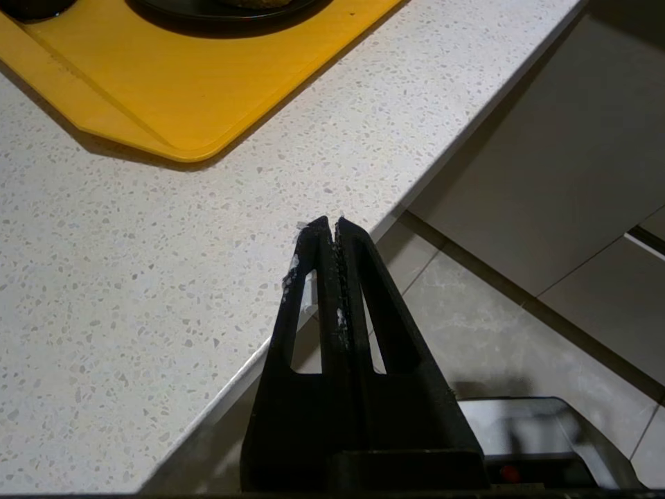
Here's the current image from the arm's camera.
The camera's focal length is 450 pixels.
Query: Report the depth value at point x=60, y=276.
[1] 255mm [2] 157mm
Result: [1] 255mm
Query: Quick sanity check: point x=438, y=44 more than 800mm out from the camera?
[1] No [2] Yes
Result: [1] No
Query: Point x=356, y=84 is how far from the camera?
[1] 215mm [2] 833mm [3] 530mm [4] 338mm
Result: [4] 338mm
Query: Say the depth of point x=216, y=391.
[1] 233mm [2] 794mm [3] 528mm [4] 351mm
Result: [1] 233mm
Query: depth check: point x=2, y=325 vs point x=616, y=368, which is farther
[1] point x=2, y=325 [2] point x=616, y=368
Result: [2] point x=616, y=368
